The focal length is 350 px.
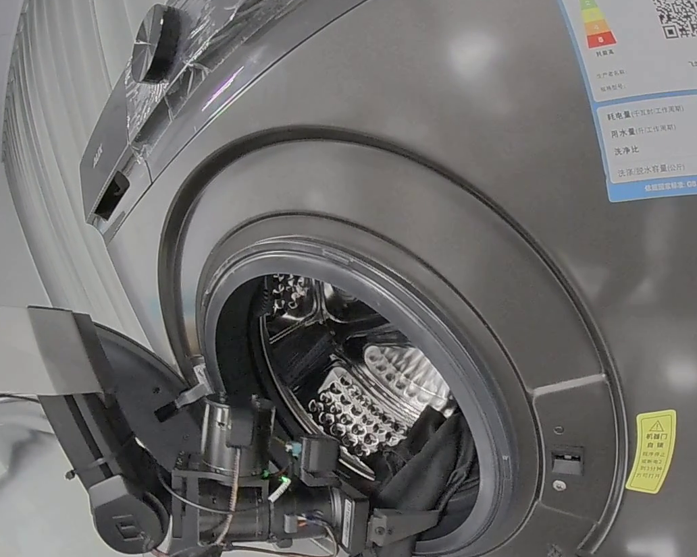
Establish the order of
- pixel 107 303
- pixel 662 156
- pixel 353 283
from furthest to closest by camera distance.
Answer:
pixel 107 303
pixel 353 283
pixel 662 156

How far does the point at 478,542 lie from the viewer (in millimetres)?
214

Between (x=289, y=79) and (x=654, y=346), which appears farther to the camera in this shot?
(x=289, y=79)

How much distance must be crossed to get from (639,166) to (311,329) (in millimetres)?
570

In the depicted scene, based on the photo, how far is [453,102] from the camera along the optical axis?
14.4 cm

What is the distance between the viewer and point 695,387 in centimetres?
10.6

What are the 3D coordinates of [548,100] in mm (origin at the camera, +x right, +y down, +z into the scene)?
(74, -73, 122)

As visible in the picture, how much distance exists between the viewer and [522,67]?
0.405 feet

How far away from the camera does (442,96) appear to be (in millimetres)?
146

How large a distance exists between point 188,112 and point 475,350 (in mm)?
250

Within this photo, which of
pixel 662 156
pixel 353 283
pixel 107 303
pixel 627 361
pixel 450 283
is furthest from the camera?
pixel 107 303

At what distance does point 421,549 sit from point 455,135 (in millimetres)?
337

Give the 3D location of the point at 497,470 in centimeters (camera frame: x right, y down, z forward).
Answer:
(9.5, 11.8, 18.6)

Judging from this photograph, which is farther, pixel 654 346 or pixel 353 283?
pixel 353 283

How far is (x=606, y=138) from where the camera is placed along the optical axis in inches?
4.45

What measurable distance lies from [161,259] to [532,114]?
34.2cm

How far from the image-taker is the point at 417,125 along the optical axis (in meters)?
0.158

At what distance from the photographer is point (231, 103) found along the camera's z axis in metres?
0.215

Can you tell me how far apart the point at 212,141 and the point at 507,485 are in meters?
0.305

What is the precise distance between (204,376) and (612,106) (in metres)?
0.433

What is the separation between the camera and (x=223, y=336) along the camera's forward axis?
34.7 centimetres

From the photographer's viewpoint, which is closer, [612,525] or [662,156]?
[662,156]

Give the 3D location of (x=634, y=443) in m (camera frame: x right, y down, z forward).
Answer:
(0.144, 0.074, 0.128)
